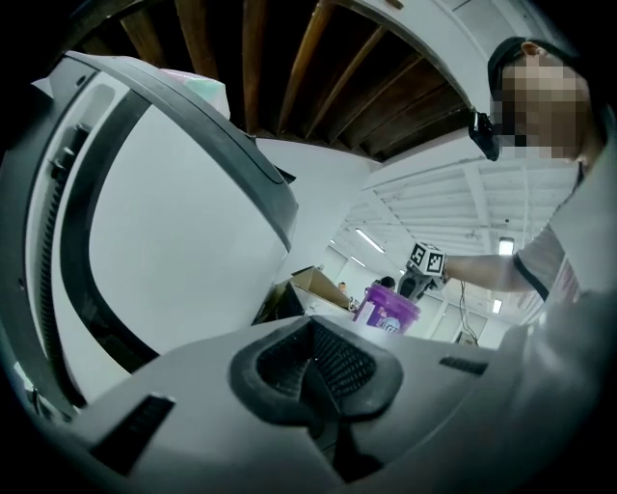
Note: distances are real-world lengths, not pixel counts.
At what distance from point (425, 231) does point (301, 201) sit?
260.0 centimetres

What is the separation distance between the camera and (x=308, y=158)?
1.386 metres

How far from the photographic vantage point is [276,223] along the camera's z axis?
176mm

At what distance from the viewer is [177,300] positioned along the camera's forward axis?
0.389 feet

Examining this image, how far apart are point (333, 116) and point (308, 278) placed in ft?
4.497

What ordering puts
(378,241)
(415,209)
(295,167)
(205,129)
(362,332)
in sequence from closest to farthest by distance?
(362,332) < (205,129) < (295,167) < (415,209) < (378,241)

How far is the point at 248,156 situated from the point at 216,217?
82mm

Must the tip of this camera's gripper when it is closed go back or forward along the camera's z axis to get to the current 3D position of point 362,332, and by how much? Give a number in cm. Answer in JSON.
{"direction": "back", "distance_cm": 2.9}

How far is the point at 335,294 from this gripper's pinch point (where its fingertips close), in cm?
118.0

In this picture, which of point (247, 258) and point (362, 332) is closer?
point (362, 332)

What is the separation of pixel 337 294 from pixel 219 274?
1202mm

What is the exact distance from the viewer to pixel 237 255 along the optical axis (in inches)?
6.05

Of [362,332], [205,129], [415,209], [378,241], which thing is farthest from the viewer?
[378,241]

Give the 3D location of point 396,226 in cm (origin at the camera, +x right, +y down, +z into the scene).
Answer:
(195.3, -40.4, 294.1)

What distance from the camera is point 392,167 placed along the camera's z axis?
1.464m

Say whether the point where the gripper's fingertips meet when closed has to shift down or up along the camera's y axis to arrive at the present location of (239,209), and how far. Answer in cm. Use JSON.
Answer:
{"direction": "up", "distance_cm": 8.8}

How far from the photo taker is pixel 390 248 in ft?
13.524

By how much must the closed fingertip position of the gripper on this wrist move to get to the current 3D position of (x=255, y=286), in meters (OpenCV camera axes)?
(-0.085, 0.007, 0.089)

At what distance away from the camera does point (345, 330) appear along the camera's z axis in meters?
0.084

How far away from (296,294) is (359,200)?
118.89 inches

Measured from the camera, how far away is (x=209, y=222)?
122 mm

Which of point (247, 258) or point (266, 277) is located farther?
point (266, 277)

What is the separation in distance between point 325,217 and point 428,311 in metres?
5.766

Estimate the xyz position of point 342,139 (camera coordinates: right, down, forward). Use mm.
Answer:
(376, -1173, 1395)

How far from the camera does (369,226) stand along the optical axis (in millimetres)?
3770

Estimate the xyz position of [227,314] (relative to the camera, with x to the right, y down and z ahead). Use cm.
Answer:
(-11.1, 9.5, 17.1)

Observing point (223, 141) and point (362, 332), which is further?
point (223, 141)
